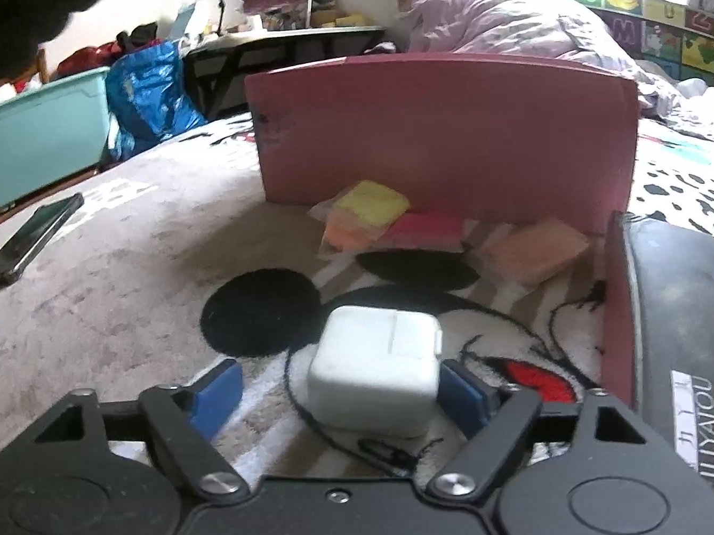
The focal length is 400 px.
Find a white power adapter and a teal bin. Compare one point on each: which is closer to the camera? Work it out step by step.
White power adapter: pixel (373, 378), depth ≈ 10.8 cm
Teal bin: pixel (47, 135), depth ≈ 84.5 cm
Comparison: 10.8 < 84.5
Answer: white power adapter
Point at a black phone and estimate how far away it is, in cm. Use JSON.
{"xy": [6, 267], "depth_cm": 25.7}
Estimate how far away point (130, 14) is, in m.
1.239
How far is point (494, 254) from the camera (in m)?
0.211
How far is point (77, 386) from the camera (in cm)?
15.6
